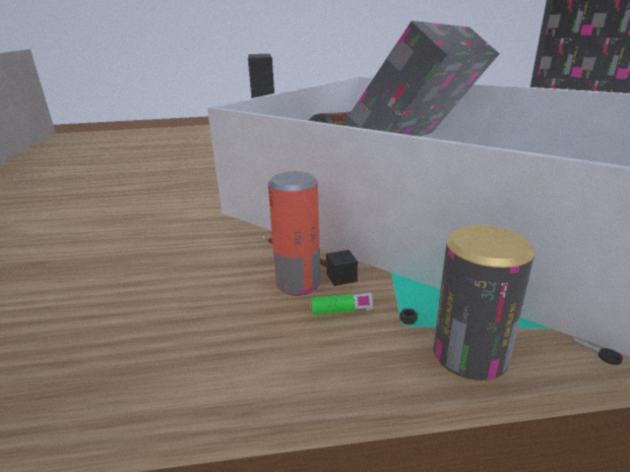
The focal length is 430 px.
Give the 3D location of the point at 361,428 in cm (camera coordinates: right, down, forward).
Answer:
(3.7, 15.4, 34.5)

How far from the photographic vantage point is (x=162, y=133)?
1235mm

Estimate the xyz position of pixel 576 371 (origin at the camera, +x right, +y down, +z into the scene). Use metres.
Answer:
(0.230, 0.119, 0.378)

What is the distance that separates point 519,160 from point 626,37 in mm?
661

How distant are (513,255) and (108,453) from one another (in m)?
0.337

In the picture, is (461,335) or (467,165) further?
(467,165)

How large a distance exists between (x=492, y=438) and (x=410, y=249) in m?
0.817

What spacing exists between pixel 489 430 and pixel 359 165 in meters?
0.909

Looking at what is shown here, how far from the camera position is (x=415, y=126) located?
64.8cm

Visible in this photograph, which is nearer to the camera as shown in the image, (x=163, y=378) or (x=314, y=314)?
(x=163, y=378)

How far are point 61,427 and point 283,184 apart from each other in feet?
0.925

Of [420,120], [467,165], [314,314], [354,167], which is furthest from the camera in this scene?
[420,120]

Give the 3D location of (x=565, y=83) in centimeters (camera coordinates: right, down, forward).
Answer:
(51.9, -31.7, 89.1)

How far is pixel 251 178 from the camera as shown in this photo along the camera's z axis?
2.070 feet

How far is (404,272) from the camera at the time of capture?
20.46 inches

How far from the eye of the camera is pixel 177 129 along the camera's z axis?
1.274 m

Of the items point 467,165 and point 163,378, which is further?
point 467,165

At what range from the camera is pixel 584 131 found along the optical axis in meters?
0.686

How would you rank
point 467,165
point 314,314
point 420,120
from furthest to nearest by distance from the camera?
point 420,120
point 314,314
point 467,165

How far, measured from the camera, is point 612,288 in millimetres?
381

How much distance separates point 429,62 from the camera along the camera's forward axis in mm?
519

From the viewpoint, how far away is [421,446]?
1.052 metres

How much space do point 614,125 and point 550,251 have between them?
0.395 meters
